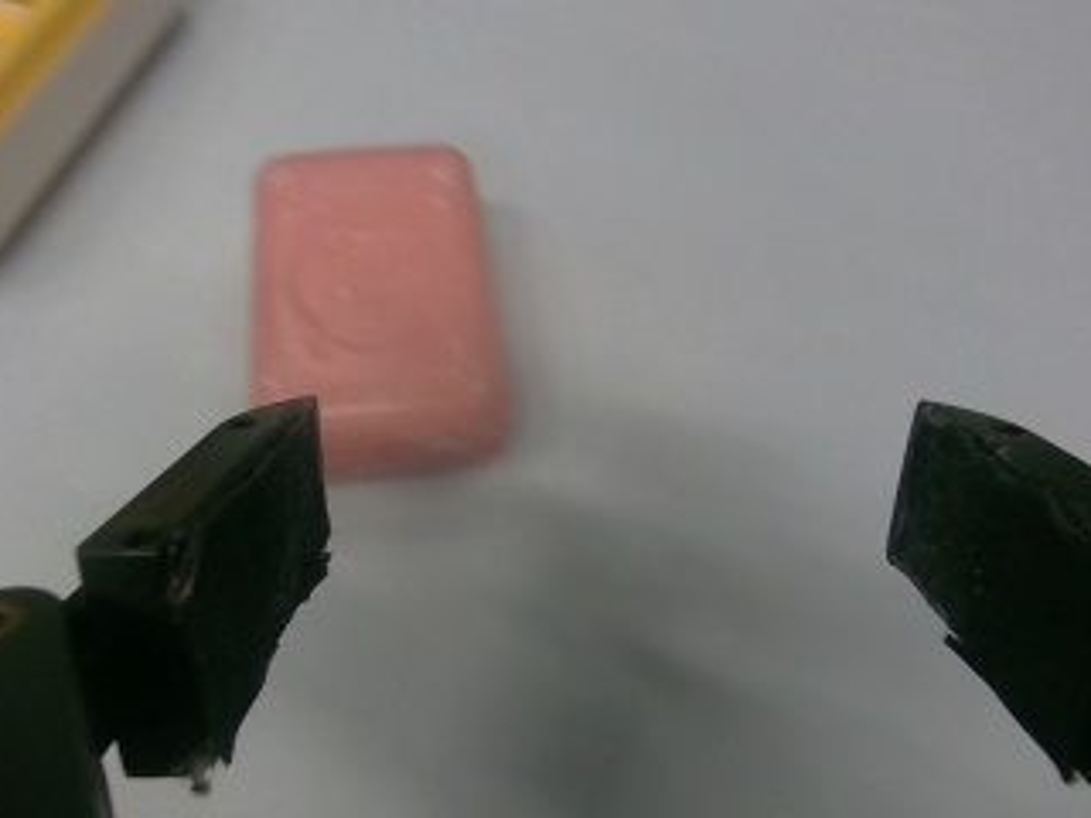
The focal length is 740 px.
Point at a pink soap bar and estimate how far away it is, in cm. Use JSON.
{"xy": [376, 335], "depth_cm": 15.3}
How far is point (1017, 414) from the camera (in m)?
0.191
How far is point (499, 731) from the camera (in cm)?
15.0
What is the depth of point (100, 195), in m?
0.201
